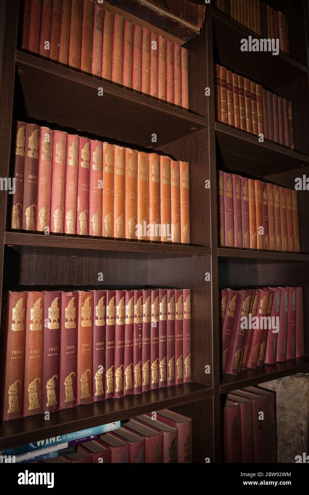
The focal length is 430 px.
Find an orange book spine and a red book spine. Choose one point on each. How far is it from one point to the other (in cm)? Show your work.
Orange book spine: at (44, 178), depth ≈ 110.5 cm
Red book spine: at (51, 351), depth ≈ 109.8 cm
Difference across the image ≈ 43.8 cm
Depth difference = 110.5 - 109.8 = 0.7 cm
Distance = √(difference across the image² + depth difference²) = √(43.8² + 0.7²) = 43.8 cm
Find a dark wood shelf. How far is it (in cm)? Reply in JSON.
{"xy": [100, 244], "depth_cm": 111.6}
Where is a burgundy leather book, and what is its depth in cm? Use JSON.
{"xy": [68, 349], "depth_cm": 112.1}
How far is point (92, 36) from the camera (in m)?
1.211
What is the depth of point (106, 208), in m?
1.199
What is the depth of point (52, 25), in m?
1.137
